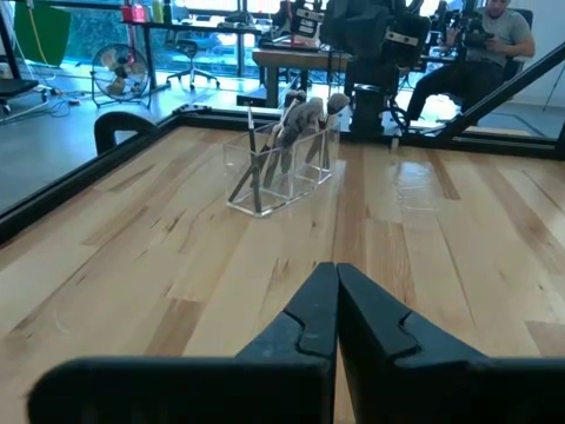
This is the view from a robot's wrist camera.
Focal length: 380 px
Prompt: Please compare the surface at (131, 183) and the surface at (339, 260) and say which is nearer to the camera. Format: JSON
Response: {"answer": "surface at (339, 260)"}

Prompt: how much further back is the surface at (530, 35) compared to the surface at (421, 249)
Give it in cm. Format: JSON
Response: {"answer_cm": 245.1}

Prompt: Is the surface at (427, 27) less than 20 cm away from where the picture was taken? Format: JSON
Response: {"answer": false}

